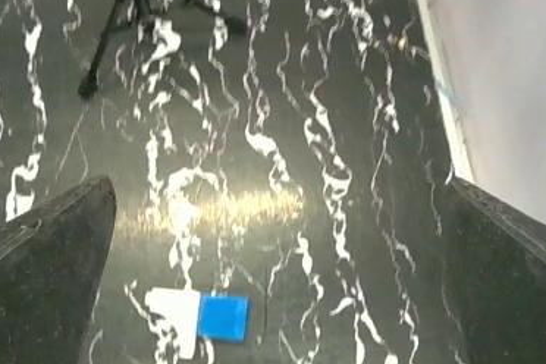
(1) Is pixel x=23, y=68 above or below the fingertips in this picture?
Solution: Above.
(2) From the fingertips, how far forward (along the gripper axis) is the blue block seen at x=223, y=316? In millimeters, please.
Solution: About 93 millimeters.
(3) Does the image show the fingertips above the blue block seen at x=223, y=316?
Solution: Yes.
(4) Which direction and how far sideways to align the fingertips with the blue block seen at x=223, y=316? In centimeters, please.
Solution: 4.3 centimeters left.
